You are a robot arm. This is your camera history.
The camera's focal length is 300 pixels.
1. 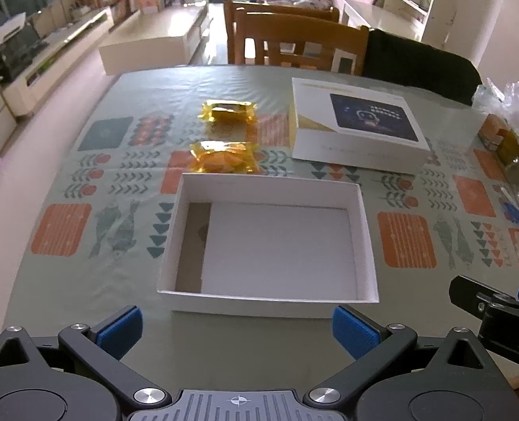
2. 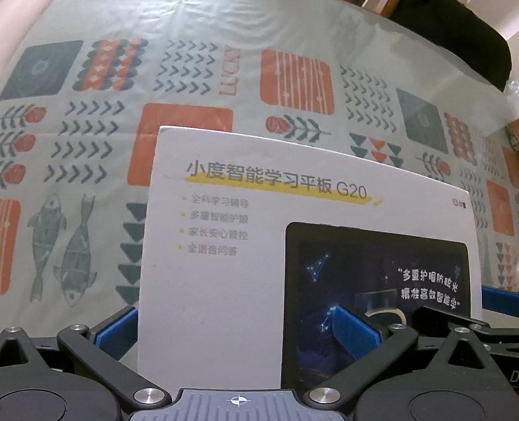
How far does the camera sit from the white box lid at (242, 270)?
around 0.134 metres
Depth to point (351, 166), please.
around 0.167 metres
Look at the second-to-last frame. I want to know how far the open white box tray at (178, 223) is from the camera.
around 0.376 metres
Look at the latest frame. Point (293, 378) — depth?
around 0.127 metres
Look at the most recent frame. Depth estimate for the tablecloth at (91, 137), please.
around 0.275 metres
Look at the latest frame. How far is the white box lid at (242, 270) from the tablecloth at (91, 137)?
around 0.247 metres
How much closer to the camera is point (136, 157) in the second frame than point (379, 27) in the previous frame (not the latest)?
0.948 metres
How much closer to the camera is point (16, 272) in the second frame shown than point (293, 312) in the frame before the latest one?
0.121 metres
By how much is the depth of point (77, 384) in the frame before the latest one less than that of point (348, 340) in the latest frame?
0.066 metres
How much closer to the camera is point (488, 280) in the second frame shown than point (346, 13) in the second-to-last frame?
1.225 metres
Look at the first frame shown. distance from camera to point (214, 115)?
around 0.555 metres
